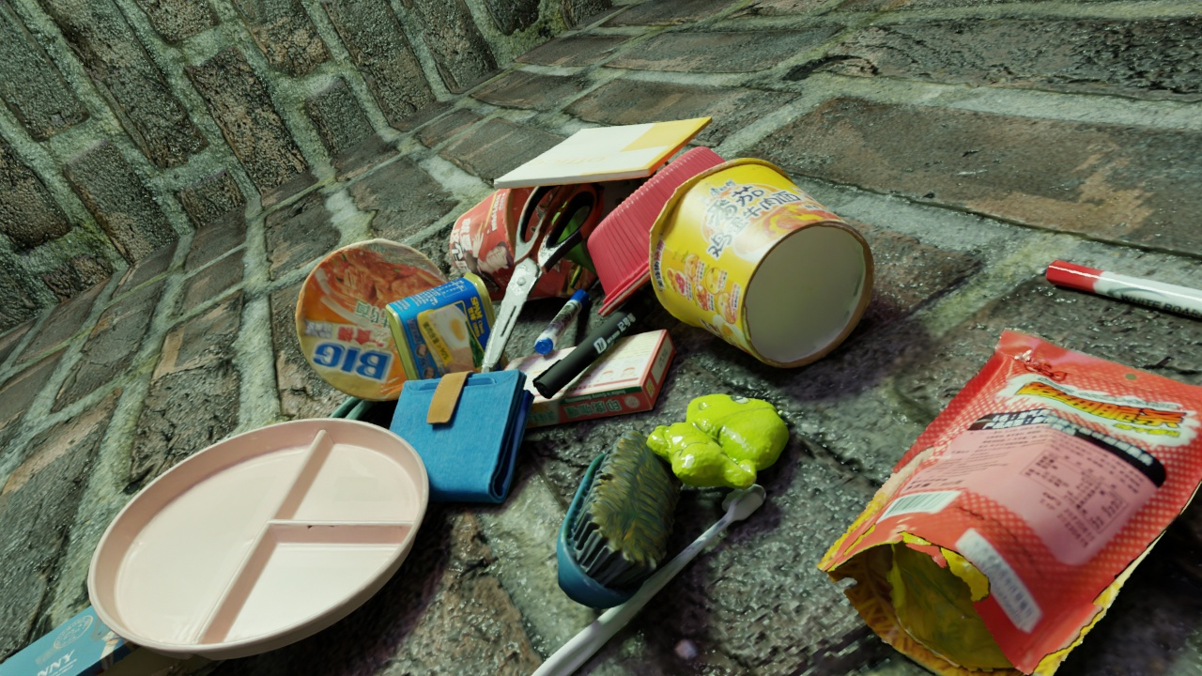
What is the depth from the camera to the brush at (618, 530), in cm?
50.3
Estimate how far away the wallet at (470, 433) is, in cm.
67.8
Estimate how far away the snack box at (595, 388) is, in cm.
70.5
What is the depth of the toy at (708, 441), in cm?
53.5
